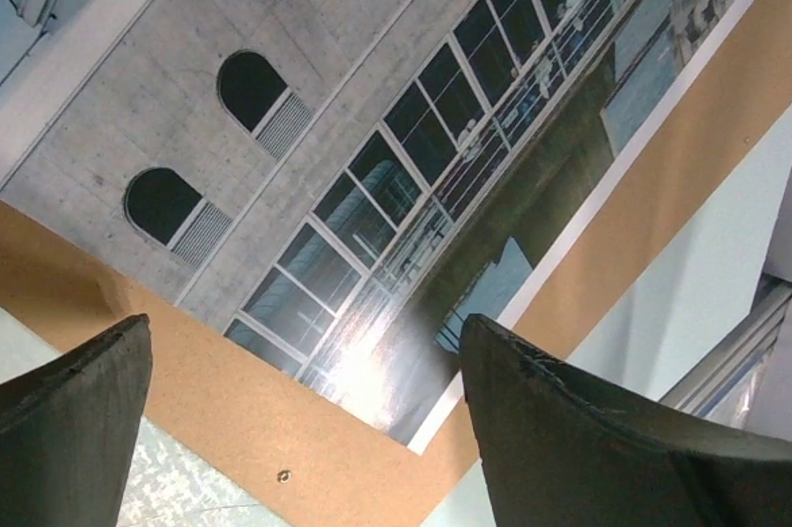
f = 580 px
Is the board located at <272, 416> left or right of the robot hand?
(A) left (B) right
A

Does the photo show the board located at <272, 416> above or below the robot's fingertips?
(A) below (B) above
A

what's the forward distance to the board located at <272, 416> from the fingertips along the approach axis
0.6 centimetres.

